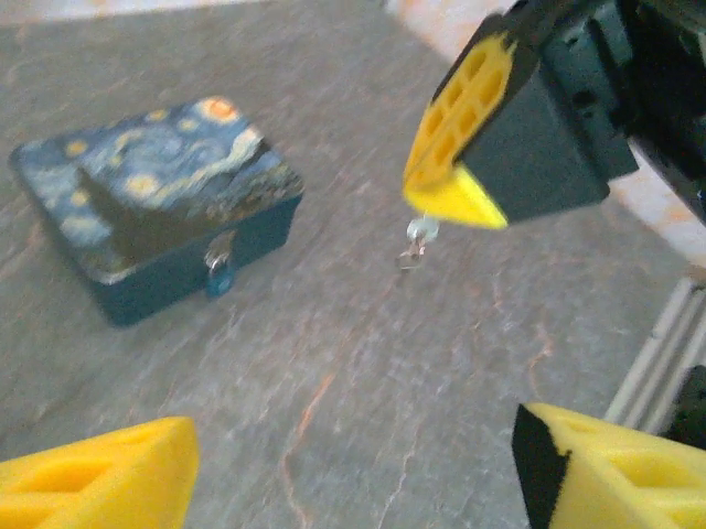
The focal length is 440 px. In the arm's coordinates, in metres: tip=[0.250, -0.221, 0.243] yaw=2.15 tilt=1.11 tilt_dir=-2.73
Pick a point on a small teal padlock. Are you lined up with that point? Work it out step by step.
Small teal padlock: at (222, 269)
Spot straight below the gripper: (240, 528)
Gap right in the picture: about -0.043 m
Gap up in the picture: about 0.172 m
Picture right, in the arm's axes = (cos(yaw), sin(yaw)) = (cos(2.15), sin(2.15)) = (-0.547, 0.837)
Picture up, in the arm's axes = (-sin(yaw), cos(yaw)) = (-0.837, -0.547)
Move = gap right * picture right + gap up * picture up = -0.043 * (-0.547, 0.837) + 0.172 * (-0.837, -0.547) = (-0.120, -0.130) m
Goal = tip + move = (0.250, -0.221) + (-0.120, -0.130) = (0.130, -0.351) m
Distance to move = sqrt((-0.120)^2 + (-0.130)^2) = 0.177 m
Lined up (within 0.02 m)? 0.177 >= 0.02, so no
